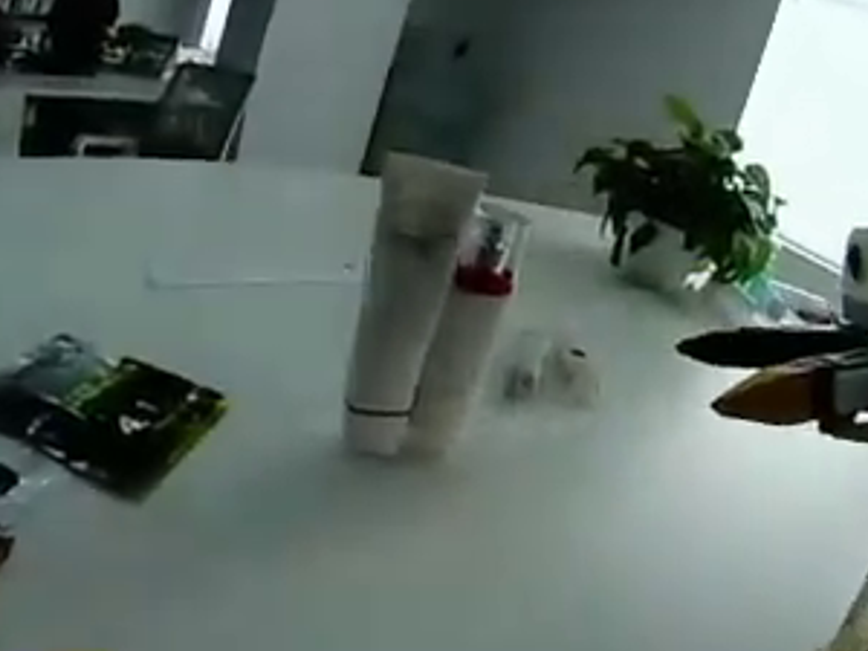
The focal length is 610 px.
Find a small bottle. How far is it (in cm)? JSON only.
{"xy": [455, 363], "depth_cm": 37.5}
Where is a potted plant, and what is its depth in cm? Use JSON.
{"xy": [695, 206], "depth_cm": 101.3}
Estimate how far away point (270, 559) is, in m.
0.284
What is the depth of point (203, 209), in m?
0.741
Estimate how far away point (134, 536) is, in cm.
26.3
